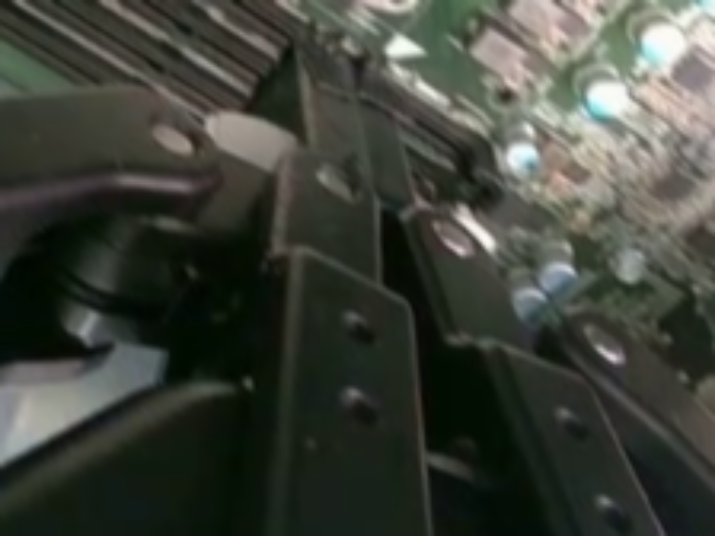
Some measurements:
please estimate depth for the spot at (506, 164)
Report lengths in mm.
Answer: 221
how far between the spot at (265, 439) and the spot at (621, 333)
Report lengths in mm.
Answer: 62
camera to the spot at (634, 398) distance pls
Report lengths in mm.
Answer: 114
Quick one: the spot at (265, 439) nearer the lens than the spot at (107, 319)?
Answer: Yes
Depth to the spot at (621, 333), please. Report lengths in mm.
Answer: 128
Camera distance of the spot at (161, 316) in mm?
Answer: 111
